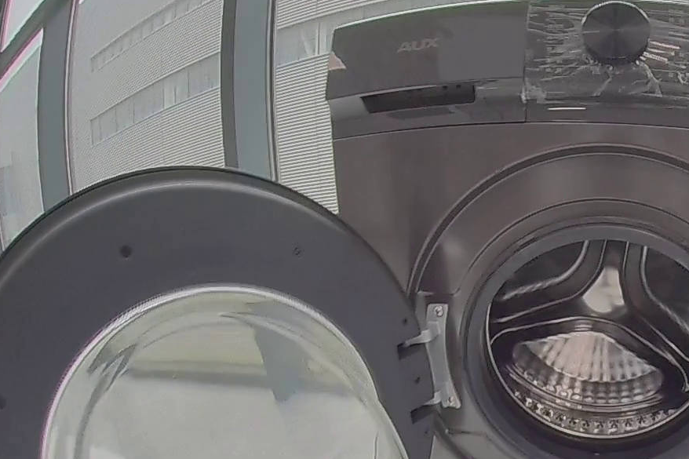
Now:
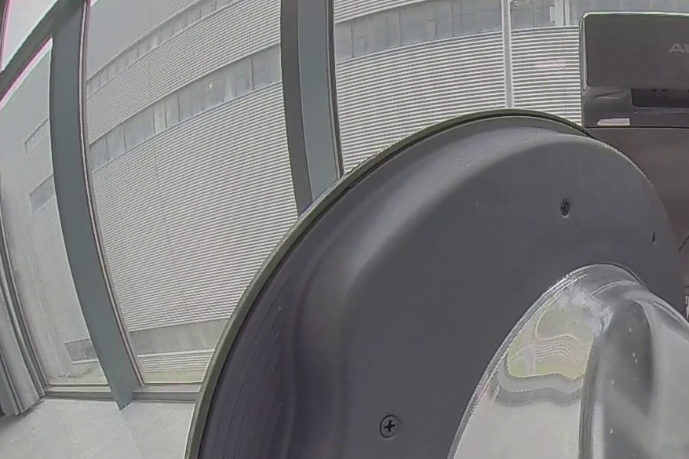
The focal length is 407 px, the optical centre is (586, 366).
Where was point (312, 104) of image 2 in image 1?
[249, 105]
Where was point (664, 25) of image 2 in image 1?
[399, 27]
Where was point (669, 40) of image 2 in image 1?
[401, 42]
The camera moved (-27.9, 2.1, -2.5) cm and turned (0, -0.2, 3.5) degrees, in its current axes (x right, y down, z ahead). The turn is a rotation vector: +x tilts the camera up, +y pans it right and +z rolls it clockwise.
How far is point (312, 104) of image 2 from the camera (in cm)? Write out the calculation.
Same point in image 1: (249, 105)
Lens distortion: too large to triangulate
Depth by eye ~ 89.3 cm
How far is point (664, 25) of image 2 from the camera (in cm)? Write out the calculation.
Same point in image 1: (399, 27)
Lens distortion: too large to triangulate
Depth by eye ~ 32.9 cm
